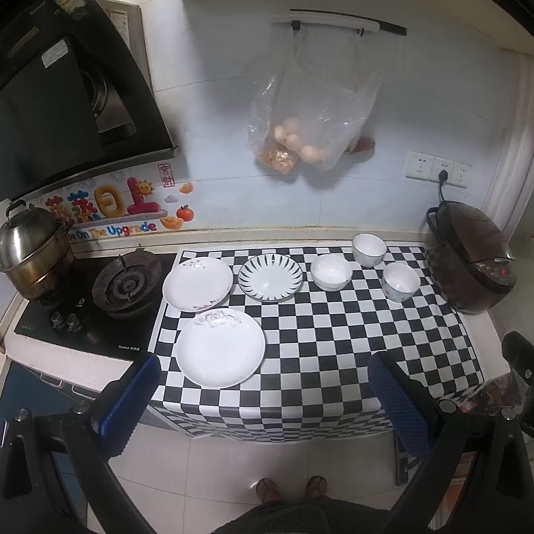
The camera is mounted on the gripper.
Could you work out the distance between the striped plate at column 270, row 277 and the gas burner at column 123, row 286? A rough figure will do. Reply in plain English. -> The distance is about 46 cm.
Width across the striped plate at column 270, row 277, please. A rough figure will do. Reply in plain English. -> That'd be about 19 cm.
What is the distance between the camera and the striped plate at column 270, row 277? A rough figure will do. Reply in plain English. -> It's about 73 cm away.
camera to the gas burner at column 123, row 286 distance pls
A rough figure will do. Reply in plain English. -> Estimated at 70 cm.
